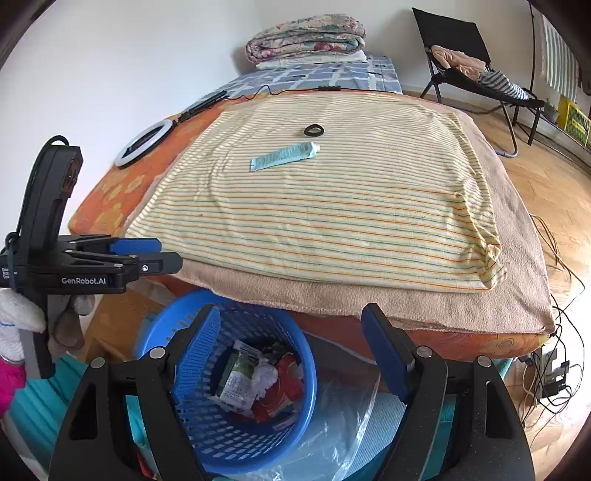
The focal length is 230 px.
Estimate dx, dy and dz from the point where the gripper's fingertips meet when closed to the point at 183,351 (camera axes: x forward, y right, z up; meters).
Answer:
(-0.056, -0.042, -0.004)

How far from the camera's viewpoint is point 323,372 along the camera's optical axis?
0.414 meters

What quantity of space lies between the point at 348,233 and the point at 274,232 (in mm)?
81

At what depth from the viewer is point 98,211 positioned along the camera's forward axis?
17.45 inches

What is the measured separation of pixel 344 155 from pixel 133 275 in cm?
30.3

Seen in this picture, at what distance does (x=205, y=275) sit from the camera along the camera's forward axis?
0.782 feet

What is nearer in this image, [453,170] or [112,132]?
[453,170]

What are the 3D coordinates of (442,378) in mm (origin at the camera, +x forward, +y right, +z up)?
(53, 50, -44)

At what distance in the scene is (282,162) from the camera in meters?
0.319

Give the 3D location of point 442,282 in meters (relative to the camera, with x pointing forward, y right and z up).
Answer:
(0.175, 0.141, -0.034)

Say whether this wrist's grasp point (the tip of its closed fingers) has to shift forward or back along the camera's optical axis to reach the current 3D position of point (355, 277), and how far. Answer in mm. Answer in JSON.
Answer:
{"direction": "forward", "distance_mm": 68}

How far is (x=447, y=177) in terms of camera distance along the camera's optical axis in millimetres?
255

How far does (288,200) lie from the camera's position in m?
0.273

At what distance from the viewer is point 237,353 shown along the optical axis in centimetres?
39.7

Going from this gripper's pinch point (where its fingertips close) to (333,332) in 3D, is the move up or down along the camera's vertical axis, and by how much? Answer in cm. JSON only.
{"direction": "down", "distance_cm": 7.1}

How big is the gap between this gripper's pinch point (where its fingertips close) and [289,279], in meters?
0.089

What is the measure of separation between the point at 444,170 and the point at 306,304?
275 mm

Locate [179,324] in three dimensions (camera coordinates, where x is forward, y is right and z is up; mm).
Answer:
(306, -171, -121)

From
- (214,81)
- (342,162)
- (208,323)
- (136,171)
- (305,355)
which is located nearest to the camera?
(208,323)

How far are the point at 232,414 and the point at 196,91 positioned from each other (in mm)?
1356

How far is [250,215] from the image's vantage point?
0.900 ft

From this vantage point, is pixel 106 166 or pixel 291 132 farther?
pixel 106 166

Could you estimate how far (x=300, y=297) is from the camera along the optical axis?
20.6 cm

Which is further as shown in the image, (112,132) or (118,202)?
(112,132)

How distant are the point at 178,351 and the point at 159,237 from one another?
26.1 centimetres

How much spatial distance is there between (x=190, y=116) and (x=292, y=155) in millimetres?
580

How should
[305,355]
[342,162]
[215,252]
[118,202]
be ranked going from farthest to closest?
[118,202] → [342,162] → [215,252] → [305,355]
